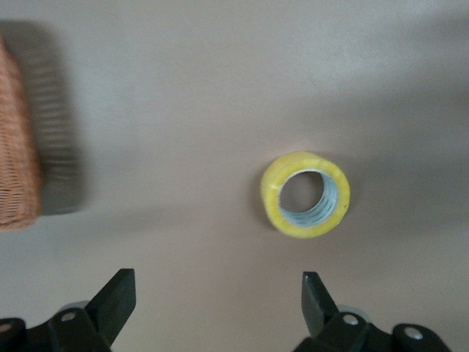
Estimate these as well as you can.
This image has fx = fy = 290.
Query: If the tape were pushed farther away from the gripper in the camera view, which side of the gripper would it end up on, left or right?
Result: Right
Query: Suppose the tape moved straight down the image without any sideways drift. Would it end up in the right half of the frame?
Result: Yes
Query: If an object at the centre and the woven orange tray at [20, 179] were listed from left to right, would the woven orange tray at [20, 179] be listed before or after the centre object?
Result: Before
